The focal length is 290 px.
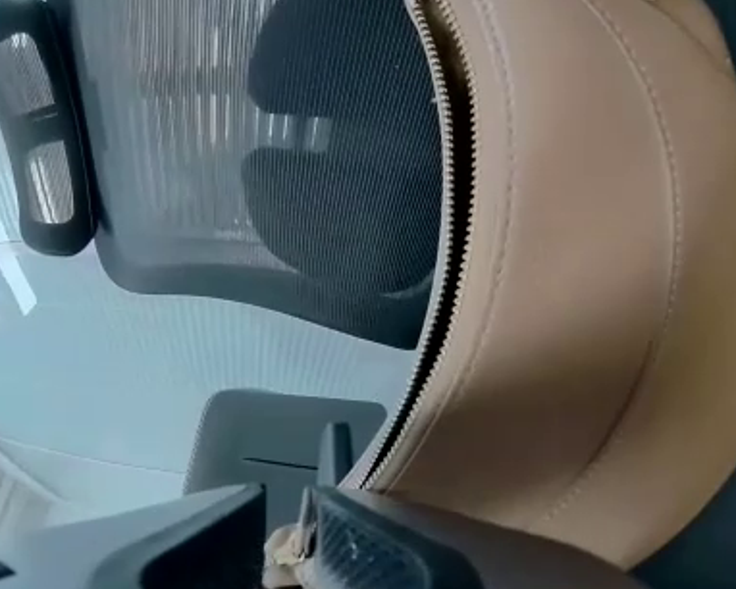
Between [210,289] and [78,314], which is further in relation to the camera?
[78,314]

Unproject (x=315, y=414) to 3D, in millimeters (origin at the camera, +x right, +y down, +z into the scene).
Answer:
(-97, 235, 531)

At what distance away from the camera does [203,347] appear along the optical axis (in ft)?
1.982

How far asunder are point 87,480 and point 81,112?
1.893m

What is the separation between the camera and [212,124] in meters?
0.247

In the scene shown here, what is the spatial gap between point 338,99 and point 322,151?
0.048 metres

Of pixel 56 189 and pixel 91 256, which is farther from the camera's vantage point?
pixel 91 256

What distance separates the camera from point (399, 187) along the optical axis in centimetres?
28.9

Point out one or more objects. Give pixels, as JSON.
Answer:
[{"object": "bag", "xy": [590, 228]}]

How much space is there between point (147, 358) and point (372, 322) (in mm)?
611

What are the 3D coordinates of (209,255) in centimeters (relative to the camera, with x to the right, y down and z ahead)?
(-19.8, -5.6, 33.4)

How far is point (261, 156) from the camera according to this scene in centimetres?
26.6

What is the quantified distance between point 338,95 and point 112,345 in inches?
29.05

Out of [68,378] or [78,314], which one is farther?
[68,378]

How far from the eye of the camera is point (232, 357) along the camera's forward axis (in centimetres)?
63.6

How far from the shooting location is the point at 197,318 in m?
0.559

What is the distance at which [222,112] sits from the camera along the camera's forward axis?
0.788ft

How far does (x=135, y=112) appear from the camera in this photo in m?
0.235
